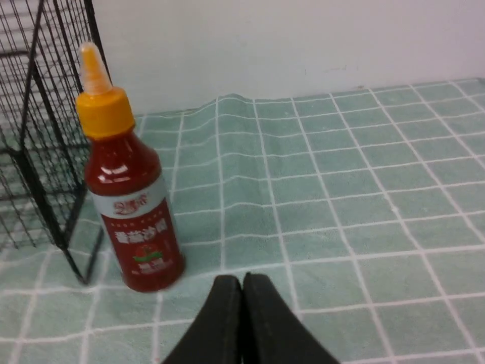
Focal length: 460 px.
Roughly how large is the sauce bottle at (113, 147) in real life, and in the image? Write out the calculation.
Real size ≈ 17.0 cm
Edges: (80, 58), (166, 286)
Size in pixels = √((166 − 80)² + (286 − 58)²) = 244 px
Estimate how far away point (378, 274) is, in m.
0.328
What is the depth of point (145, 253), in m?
0.320
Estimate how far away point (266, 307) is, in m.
0.095
